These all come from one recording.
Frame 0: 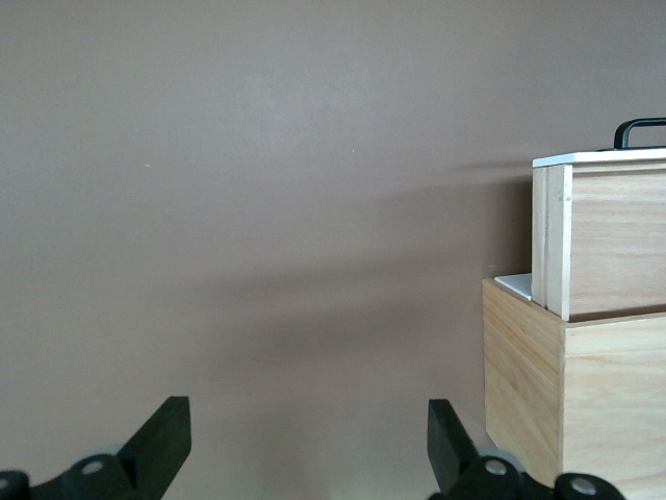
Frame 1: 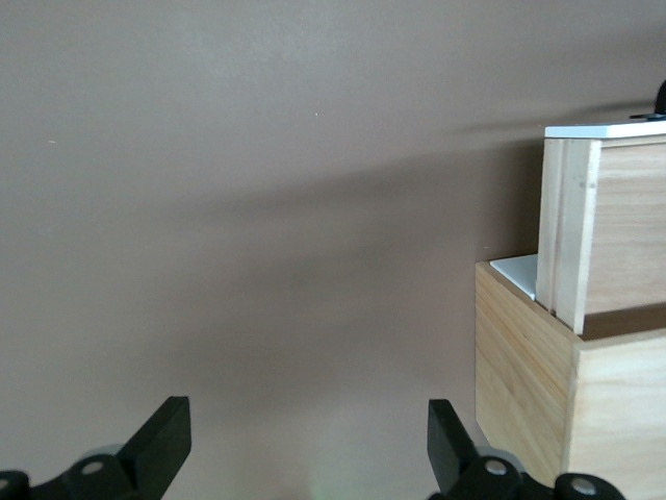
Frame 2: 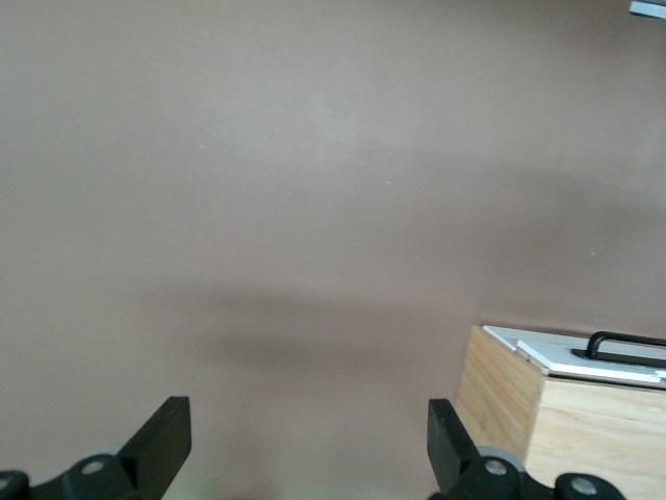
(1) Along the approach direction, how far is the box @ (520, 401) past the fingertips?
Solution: 33.3 centimetres
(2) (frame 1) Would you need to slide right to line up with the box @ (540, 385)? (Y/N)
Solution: Y
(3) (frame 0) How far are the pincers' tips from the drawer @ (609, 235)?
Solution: 43.0 centimetres
